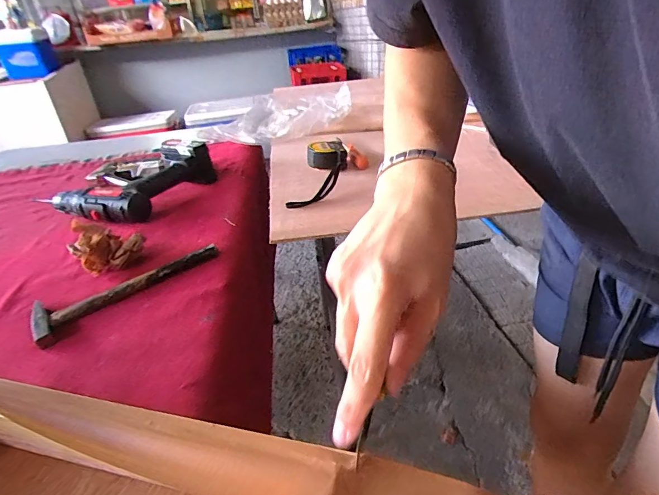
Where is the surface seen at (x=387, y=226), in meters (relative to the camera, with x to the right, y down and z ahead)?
(0.036, -0.013, 0.247)

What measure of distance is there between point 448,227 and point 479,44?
0.127 metres

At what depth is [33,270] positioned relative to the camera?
550mm

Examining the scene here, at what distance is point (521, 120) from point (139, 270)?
0.465m

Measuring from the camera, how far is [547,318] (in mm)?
492

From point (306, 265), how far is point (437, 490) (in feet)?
5.131

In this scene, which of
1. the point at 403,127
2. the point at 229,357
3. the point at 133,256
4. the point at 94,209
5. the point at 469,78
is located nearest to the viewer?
the point at 469,78

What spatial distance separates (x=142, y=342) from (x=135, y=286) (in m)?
0.094

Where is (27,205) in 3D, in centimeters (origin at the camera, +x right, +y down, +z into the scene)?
(-55.2, -7.6, 74.3)

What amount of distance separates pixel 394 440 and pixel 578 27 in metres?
1.049

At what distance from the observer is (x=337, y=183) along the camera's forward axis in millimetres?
621

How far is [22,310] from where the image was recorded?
1.544 feet

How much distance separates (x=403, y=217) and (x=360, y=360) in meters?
0.090

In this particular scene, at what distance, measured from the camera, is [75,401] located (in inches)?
11.31

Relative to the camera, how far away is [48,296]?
0.476 m

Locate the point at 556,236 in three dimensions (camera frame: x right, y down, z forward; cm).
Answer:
(25.9, -1.3, 45.2)

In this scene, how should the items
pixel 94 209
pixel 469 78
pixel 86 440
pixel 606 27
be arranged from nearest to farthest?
pixel 606 27
pixel 86 440
pixel 469 78
pixel 94 209

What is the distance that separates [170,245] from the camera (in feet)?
1.866

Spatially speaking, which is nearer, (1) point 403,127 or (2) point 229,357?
(1) point 403,127

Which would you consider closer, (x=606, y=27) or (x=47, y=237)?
(x=606, y=27)

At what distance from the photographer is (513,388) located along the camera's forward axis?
114.9cm

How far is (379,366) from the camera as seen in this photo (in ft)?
0.730

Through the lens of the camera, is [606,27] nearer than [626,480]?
Yes
